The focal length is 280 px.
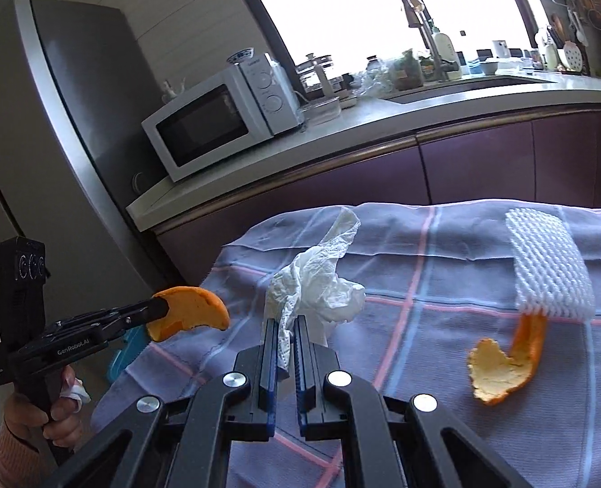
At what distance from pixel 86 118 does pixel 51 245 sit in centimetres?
43.3

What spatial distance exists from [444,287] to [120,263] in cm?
76.7

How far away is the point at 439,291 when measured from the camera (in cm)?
22.7

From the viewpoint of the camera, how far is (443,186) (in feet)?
1.906

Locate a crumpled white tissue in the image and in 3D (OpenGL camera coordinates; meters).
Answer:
(317, 285), at (0.008, -0.020, -0.135)

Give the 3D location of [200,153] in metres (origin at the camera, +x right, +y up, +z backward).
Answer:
(-0.306, 0.287, -0.796)

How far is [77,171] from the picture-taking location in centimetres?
52.9

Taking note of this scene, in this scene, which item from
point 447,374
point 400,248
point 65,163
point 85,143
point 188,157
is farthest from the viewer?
point 188,157

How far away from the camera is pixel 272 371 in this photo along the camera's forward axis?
3.26 inches

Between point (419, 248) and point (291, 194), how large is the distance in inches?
15.56

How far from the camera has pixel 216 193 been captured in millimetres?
639

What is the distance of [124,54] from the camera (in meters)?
0.767

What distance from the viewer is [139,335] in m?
0.480

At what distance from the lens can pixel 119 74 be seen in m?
0.735

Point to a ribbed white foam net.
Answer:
(552, 262)

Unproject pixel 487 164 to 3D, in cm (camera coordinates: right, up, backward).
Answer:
(44.9, 19.5, -53.7)

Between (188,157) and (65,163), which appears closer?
(65,163)

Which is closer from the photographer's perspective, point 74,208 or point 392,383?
point 392,383

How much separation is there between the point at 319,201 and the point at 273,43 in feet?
2.833
